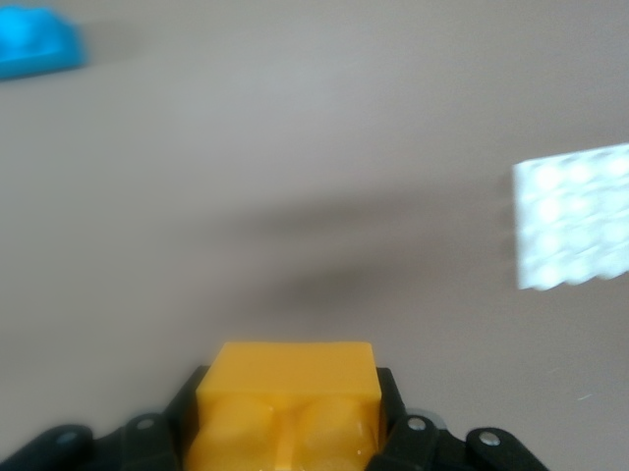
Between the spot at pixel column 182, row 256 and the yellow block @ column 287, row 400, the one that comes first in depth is the yellow block @ column 287, row 400.
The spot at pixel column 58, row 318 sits 384 mm from the camera.
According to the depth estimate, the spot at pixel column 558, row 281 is 382 mm from the camera.
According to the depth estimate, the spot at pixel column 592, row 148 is 347 mm from the camera.
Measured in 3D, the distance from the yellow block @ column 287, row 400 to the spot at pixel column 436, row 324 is 309 mm.
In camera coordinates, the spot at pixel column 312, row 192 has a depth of 353 mm.
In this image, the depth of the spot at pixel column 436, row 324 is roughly 397 mm.
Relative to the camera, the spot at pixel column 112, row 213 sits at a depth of 354 mm.
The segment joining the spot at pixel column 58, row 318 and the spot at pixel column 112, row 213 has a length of 131 mm.
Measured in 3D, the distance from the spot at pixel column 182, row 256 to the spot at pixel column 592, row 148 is 397 mm.
